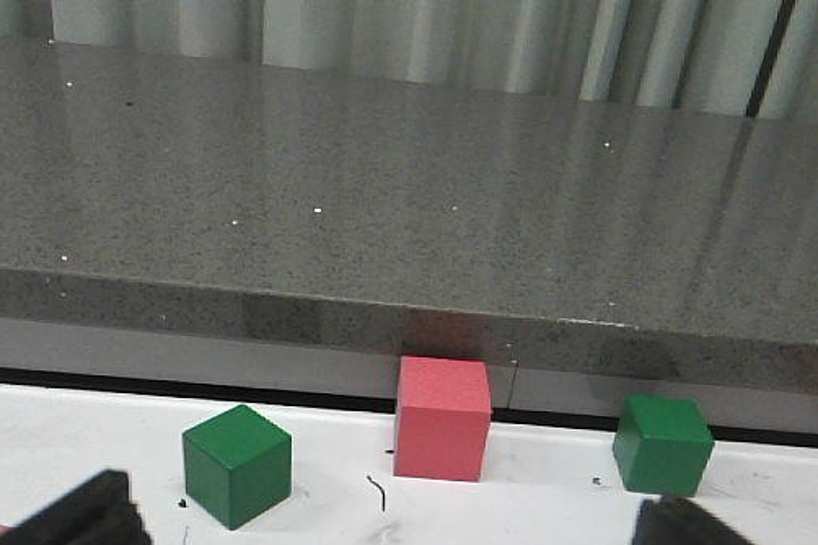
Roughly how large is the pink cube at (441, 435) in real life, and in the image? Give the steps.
Physical span ≈ 8.1 cm
Edges: (439, 479), (447, 360)
Span in pixels = √((447 − 439)² + (479 − 360)²) = 119 px
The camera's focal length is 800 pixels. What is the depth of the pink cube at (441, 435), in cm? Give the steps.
Depth = focal length × physical span ÷ span in pixels = 800 × 8.1 ÷ 119 = 54.5 cm
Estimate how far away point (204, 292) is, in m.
0.550
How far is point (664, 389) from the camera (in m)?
0.588
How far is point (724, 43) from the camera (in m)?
1.073
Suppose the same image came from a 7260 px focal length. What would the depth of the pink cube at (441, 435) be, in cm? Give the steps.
Depth = focal length × physical span ÷ span in pixels = 7260 × 8.1 ÷ 119 = 494.2 cm
